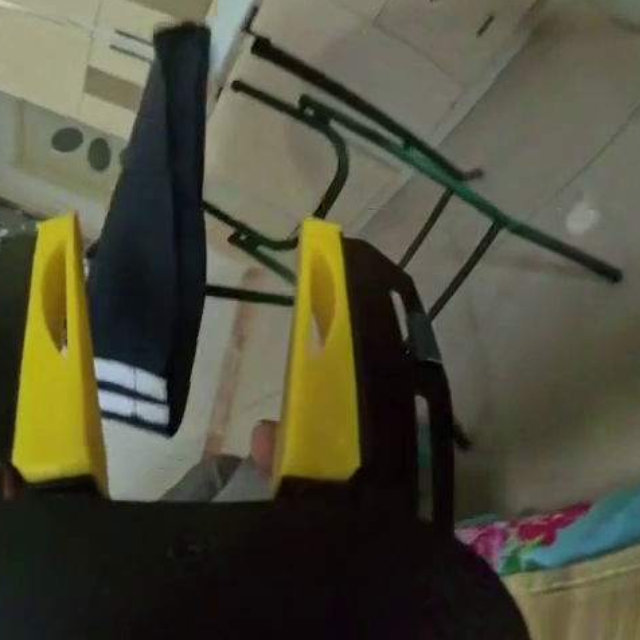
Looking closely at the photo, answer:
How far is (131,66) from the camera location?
123.4cm

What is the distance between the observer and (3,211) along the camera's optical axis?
7.815ft

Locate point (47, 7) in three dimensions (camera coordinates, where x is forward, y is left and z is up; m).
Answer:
(0.910, 1.038, 1.310)

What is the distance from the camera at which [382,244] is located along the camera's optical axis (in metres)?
1.86

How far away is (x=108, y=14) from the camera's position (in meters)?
1.01

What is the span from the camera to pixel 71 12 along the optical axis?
3.163 feet

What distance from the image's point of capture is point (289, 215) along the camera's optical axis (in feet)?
6.74

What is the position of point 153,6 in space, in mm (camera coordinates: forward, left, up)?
(1026, 559, 1218)

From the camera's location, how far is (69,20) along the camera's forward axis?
3.248ft

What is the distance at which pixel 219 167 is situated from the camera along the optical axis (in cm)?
174.5

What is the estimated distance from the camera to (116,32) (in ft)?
3.58
